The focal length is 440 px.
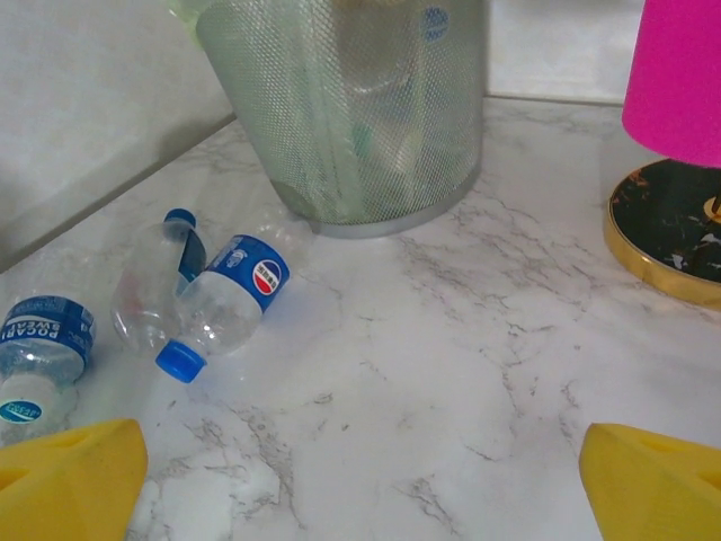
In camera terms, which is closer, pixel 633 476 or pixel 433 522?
pixel 633 476

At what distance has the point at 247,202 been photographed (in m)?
0.50

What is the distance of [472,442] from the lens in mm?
251

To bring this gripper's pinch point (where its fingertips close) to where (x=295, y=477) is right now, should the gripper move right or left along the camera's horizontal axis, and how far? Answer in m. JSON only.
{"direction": "left", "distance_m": 0.039}

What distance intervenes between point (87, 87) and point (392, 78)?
0.50 metres

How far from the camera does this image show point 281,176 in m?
0.39

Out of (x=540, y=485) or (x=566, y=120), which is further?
(x=566, y=120)

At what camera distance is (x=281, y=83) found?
0.31m

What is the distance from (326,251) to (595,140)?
28.5cm

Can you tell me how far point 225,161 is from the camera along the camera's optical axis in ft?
1.95

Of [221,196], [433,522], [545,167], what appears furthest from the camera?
[221,196]

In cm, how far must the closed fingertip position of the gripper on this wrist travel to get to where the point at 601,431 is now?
4.8

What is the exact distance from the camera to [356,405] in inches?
11.23

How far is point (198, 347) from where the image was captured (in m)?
0.31

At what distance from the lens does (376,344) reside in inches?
12.47

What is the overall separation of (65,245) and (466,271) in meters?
0.48

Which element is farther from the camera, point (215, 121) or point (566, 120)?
point (215, 121)

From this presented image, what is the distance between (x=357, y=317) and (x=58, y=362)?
8.99 inches

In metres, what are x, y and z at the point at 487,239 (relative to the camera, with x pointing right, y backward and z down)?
(0.105, -0.367, -0.029)

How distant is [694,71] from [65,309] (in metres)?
0.41

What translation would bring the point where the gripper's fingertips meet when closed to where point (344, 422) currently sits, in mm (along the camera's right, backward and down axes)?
(-11, -186, 57)

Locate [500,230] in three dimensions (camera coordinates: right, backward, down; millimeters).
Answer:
(118, -371, -37)

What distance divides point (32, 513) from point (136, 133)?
71.2 centimetres

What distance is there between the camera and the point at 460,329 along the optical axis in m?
0.31

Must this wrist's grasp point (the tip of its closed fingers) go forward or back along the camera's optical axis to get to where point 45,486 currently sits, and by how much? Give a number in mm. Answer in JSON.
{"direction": "back", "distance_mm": 27}

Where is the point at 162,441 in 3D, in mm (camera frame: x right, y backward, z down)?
(-134, -299, 113)

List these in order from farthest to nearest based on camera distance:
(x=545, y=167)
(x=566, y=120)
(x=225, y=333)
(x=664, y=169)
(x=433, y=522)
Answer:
(x=566, y=120)
(x=545, y=167)
(x=664, y=169)
(x=225, y=333)
(x=433, y=522)
